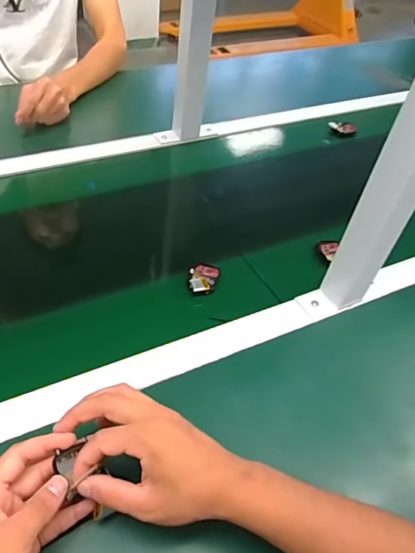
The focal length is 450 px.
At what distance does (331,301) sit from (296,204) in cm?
59.7

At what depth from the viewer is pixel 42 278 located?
146.7cm

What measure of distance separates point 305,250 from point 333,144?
0.341 metres

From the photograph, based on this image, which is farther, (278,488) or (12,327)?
(12,327)

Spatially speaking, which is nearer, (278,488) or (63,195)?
(278,488)

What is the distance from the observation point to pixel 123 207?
4.244 ft

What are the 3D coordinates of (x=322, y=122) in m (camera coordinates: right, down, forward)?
(0.216, -0.295, 0.879)

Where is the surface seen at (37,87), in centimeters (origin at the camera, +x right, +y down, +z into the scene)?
(-29.4, -32.4, 75.1)

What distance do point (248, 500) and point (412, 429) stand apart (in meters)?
0.229

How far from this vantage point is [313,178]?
3.551 ft

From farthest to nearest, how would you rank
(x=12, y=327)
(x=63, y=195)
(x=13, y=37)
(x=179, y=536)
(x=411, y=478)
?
(x=63, y=195), (x=13, y=37), (x=12, y=327), (x=411, y=478), (x=179, y=536)

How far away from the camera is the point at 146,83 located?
3.433 feet

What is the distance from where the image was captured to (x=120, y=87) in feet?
3.360

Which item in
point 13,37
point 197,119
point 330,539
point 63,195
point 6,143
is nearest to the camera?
point 330,539

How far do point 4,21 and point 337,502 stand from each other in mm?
982

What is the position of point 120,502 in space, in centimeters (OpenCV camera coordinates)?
(-6.4, 16.4, 31.9)

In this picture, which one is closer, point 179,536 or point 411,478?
point 179,536

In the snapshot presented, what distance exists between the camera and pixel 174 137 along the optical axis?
31.75 inches

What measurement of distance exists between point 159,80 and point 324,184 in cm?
45.9

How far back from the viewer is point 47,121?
779mm

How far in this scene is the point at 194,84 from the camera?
744 millimetres

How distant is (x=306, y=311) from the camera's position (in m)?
0.562

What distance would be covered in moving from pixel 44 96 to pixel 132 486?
2.171 feet
